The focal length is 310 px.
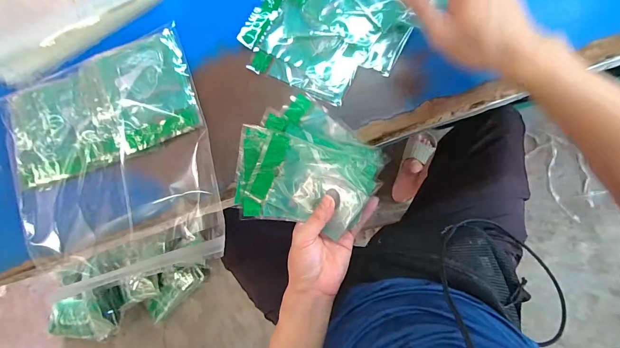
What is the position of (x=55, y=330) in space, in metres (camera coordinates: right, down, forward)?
(-0.987, 0.607, 1.213)

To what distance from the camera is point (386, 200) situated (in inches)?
42.06

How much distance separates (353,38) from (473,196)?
37.5 centimetres

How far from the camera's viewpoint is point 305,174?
371 millimetres

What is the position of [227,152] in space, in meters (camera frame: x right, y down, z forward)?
(-0.108, -0.028, 0.407)

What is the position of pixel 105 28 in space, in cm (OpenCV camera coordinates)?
(-28.3, -20.2, 43.3)

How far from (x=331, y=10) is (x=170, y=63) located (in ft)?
0.72

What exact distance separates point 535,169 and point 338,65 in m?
0.92

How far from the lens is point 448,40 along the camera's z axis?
0.945ft

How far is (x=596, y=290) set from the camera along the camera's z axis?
989mm

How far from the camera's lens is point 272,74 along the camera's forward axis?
0.41 meters

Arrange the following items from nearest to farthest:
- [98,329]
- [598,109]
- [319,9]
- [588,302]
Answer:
[598,109] → [319,9] → [588,302] → [98,329]

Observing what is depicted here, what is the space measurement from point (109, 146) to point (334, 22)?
33.9 centimetres

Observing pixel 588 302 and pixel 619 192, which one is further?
pixel 588 302

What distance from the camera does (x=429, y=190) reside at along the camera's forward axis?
2.135ft

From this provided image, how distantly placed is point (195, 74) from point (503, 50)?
35.1cm

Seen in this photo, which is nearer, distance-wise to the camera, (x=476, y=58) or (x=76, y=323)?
(x=476, y=58)

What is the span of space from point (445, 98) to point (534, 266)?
95.2 cm

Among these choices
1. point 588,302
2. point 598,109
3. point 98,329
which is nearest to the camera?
point 598,109

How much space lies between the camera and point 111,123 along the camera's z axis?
41.7cm

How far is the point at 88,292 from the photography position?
107.4 cm

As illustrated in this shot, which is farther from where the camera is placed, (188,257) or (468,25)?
(188,257)

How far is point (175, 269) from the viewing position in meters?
1.10
